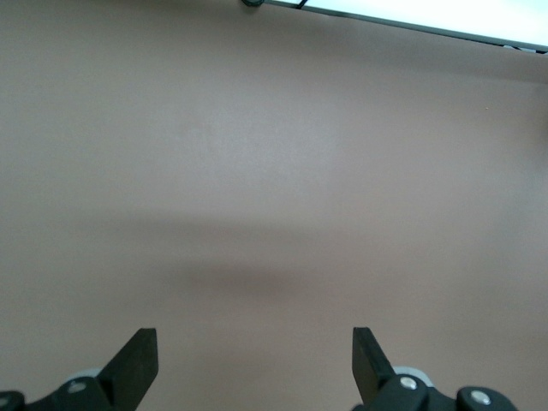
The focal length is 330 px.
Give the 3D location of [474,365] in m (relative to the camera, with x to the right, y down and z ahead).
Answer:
(0.361, 0.284, 0.599)

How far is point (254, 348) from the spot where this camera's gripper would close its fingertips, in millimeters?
423

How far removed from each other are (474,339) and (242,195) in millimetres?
490

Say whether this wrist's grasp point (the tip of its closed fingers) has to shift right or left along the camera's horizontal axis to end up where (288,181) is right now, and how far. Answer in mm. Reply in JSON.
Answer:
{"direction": "right", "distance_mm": 28}

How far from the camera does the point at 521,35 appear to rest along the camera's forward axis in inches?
20.95

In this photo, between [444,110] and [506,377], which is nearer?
[444,110]

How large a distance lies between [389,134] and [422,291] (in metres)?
0.28

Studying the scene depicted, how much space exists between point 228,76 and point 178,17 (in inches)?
4.28

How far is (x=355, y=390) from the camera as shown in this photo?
0.58m

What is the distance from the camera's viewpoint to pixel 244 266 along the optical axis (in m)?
0.53

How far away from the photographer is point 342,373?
1.880ft

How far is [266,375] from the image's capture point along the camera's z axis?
1.832 feet

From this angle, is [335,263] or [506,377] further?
[506,377]

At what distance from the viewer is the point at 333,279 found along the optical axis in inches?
21.74

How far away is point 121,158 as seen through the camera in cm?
49.6

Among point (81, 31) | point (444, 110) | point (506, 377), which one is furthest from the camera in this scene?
point (506, 377)

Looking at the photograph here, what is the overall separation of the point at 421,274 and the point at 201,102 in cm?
45.9

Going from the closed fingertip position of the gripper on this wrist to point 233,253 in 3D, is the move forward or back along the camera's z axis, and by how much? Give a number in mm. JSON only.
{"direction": "forward", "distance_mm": 365}

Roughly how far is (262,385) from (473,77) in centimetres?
62.2

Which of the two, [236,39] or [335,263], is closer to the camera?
[236,39]

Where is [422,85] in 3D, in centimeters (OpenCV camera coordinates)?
(23.5, -20.0, 53.2)

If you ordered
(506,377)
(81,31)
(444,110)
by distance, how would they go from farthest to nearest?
(506,377), (444,110), (81,31)

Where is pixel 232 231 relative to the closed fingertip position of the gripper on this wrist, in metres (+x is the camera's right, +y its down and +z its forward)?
(-0.059, -0.027, 0.361)

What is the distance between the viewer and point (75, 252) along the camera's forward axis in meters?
0.50

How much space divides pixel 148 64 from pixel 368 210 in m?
0.41

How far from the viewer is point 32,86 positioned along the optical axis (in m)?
0.47

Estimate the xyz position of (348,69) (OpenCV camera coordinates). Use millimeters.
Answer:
(112, -218, 517)
